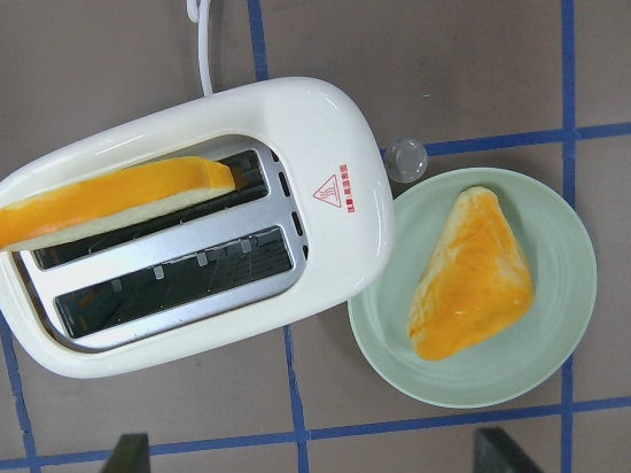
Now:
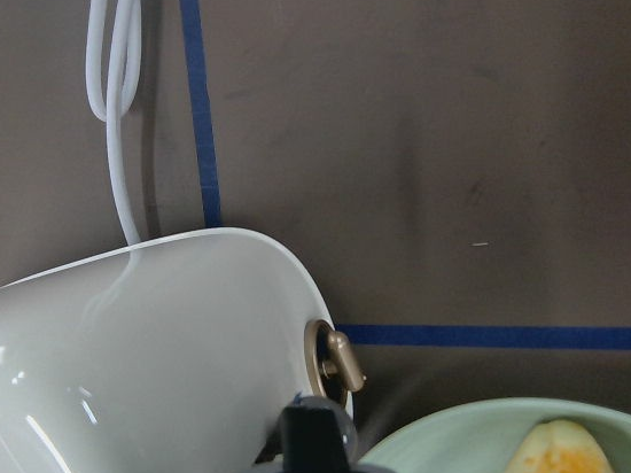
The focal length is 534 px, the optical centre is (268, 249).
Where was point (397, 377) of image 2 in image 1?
hidden
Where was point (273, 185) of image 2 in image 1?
[304, 66]
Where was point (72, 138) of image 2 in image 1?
[155, 36]
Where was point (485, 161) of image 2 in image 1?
[427, 47]
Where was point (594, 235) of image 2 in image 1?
[482, 87]
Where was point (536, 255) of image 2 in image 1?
[454, 99]
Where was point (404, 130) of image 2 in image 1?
[383, 30]
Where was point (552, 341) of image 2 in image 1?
[463, 148]
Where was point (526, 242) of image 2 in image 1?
[449, 93]
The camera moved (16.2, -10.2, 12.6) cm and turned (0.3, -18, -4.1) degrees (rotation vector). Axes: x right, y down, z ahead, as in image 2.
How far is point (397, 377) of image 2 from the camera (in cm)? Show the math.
In image 1: hidden, so can't triangulate
Estimated depth ≈ 25.4 cm
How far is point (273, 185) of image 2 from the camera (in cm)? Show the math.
In image 1: (304, 66)
Lens distortion: small
Corrected for the turn = (304, 66) rotated by (-0.3, 18, 4.1) degrees = (496, 64)
Disparity in x = 496 - 273 = 223 px
Pixels from centre = 496 - 268 = 228 px
Depth = (focal length * move right - pixels from centre * move ahead) / disparity = (534 * 16.2 - 228 * 12.6) / 223 = (8650.8 - 2872.8) / 223 = 5778 / 223 = 25.9 cm
